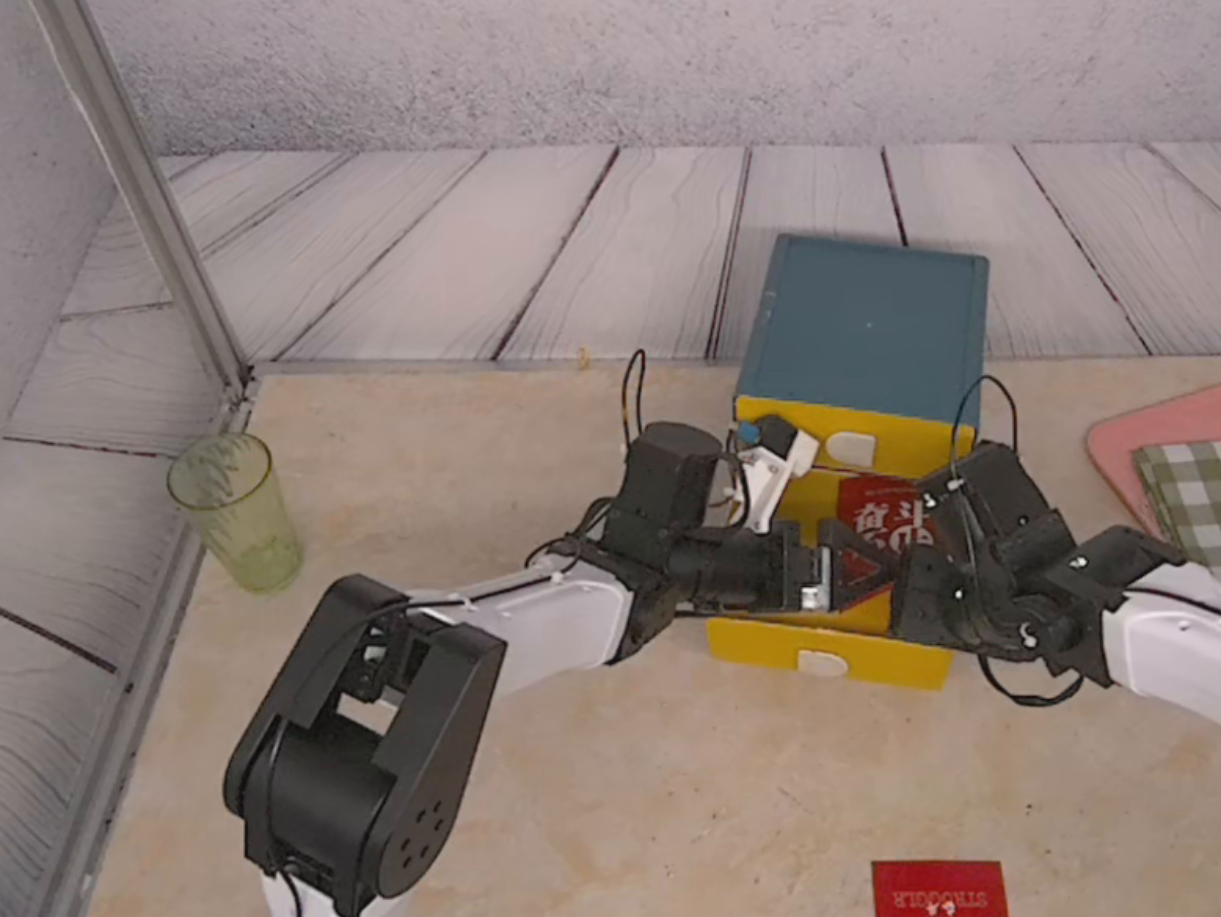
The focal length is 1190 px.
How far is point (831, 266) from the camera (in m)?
1.005
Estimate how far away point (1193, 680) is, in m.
0.582
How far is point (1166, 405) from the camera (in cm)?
120.3
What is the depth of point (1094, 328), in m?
1.249
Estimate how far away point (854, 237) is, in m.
1.151
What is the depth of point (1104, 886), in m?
0.885
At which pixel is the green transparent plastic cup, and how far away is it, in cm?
(262, 555), 103.6 cm
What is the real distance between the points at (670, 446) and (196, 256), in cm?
63.4
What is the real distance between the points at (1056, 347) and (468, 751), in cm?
88.8
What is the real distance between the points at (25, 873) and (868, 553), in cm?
70.2
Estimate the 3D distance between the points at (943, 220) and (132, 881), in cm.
89.6
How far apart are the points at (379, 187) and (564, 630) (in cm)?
61.0
